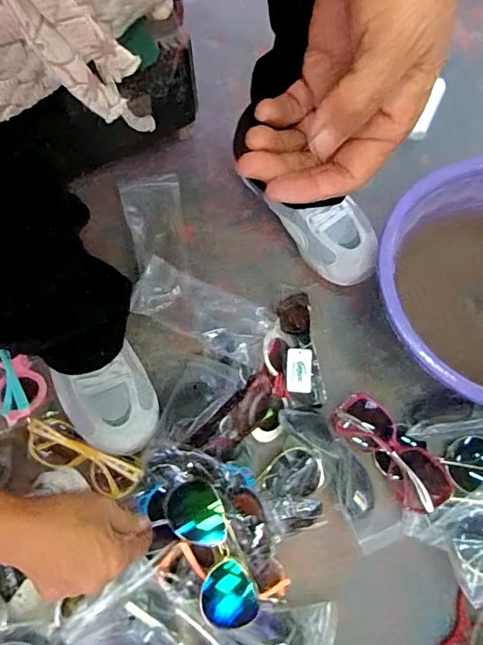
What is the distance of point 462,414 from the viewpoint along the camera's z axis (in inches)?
21.02

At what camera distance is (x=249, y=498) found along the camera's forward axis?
44.0 centimetres

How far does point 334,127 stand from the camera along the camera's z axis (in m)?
0.199

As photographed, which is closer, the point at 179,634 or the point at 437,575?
the point at 179,634

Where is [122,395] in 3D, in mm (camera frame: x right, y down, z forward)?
(-131, 81, 513)

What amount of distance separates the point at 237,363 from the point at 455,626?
357 mm

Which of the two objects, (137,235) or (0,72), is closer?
(0,72)

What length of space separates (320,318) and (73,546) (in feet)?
1.244

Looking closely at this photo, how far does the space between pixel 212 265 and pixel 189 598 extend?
1.239 feet

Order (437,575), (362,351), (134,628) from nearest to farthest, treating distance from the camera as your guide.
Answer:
(134,628) < (437,575) < (362,351)

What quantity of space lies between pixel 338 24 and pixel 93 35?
12.8cm

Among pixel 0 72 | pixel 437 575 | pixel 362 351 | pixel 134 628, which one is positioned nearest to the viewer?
pixel 0 72

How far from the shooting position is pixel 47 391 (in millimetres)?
556

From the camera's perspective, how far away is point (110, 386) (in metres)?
0.512

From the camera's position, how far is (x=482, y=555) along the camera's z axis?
1.555 ft

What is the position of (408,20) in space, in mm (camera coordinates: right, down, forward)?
(62, -112, 174)

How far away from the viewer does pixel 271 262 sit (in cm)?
61.6

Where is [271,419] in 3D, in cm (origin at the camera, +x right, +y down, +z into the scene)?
(3.5, 11.0, 53.0)

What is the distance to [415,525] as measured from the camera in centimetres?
51.0

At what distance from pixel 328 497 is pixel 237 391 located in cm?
15.7

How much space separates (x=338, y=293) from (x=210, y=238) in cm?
18.5

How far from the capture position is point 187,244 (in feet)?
2.021

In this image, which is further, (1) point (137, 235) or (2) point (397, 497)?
(1) point (137, 235)
